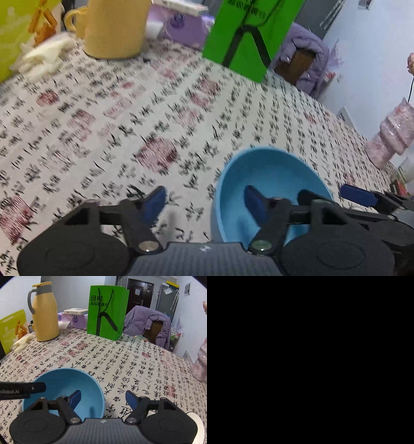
Question: how far past the tabletop at (x=116, y=356) is the surface at (x=131, y=312), depth-wise
Answer: It's 56.6 centimeters deeper.

Question: how far past the surface at (x=89, y=407) is the surface at (x=78, y=329), depth-wise
Answer: It's 36.2 centimeters deeper.

Question: how far past the surface at (x=123, y=383) is the surface at (x=68, y=358), depth-wise
Answer: It's 6.0 centimeters deeper.

Question: Say the depth of the surface at (x=109, y=355).
Answer: I'd say 37.2 centimeters.

Question: Not the pixel distance, the real one: how far is the surface at (x=131, y=312) from the tabletop at (x=116, y=356)?
Answer: I'd say 87.0 centimeters.

Question: How far is it from the surface at (x=42, y=329) over to the surface at (x=123, y=383)?
Answer: I'd say 45.0 centimeters.

